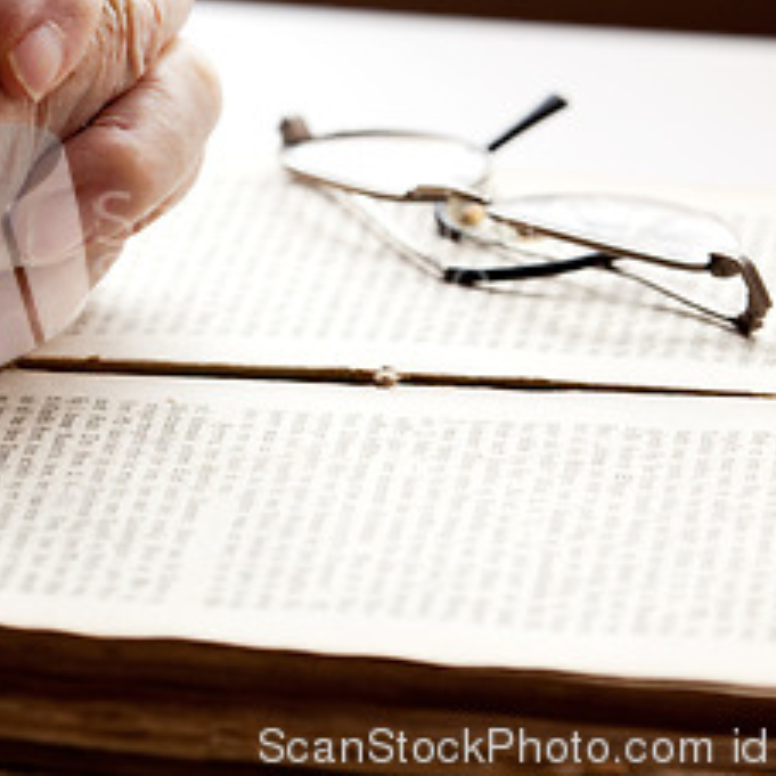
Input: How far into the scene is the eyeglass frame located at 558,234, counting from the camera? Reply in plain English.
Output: 33.2 in or so.
